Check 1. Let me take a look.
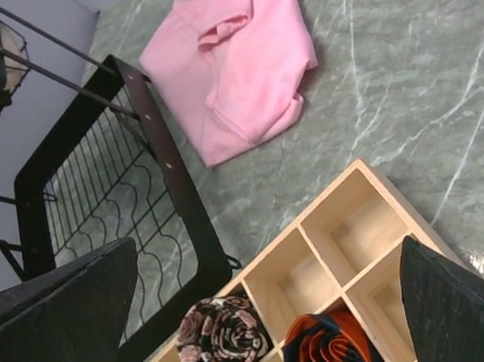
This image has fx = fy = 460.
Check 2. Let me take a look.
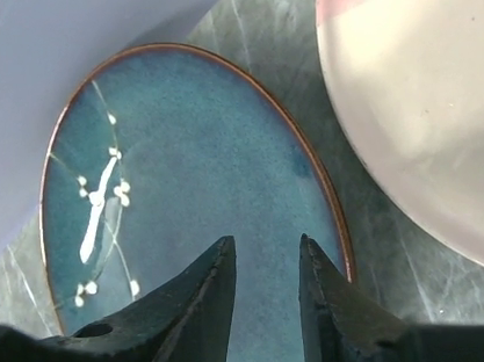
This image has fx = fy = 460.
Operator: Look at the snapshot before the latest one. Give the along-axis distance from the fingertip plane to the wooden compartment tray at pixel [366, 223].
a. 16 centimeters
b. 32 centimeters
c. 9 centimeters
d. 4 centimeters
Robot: a
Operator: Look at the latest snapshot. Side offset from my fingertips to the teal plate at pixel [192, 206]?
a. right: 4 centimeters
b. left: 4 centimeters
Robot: b
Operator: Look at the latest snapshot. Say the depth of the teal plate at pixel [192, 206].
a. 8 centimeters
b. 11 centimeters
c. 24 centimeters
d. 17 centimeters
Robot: c
